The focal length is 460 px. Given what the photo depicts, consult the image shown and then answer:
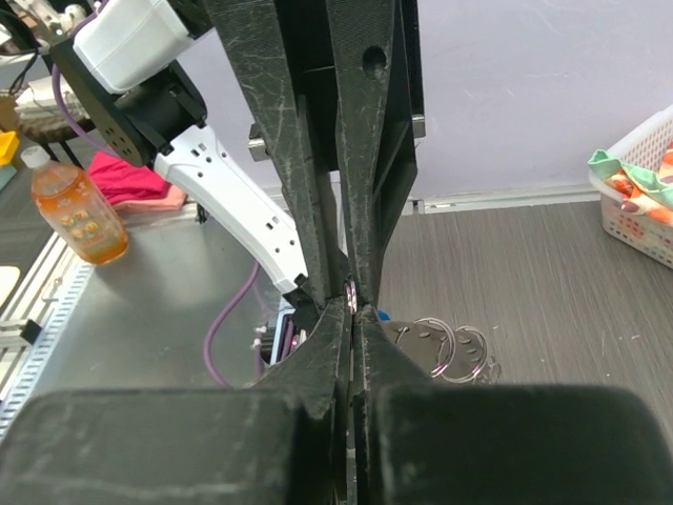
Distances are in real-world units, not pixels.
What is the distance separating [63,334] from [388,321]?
49.0 centimetres

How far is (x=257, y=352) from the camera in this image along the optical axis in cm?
61.4

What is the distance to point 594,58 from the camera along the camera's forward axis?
615mm

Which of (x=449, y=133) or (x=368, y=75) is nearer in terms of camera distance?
(x=368, y=75)

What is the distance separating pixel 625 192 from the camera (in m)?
0.536

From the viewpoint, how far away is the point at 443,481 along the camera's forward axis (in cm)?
3.0

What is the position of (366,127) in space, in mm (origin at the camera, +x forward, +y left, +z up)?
(141, -9, 38)

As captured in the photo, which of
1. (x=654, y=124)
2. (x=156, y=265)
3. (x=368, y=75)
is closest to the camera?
(x=368, y=75)

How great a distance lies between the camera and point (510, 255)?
2.127 ft

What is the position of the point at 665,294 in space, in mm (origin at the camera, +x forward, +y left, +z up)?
(561, -427, -54)

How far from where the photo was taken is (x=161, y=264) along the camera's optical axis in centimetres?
76.5

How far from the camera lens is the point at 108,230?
756mm

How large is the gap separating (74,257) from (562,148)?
2.796 feet

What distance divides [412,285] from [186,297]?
34.3 cm

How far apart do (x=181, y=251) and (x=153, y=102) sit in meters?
0.367

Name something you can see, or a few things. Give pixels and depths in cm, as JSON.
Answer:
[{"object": "orange bottle", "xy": [76, 214], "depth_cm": 70.2}]

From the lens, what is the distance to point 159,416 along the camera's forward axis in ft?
0.112

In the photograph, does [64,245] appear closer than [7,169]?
Yes
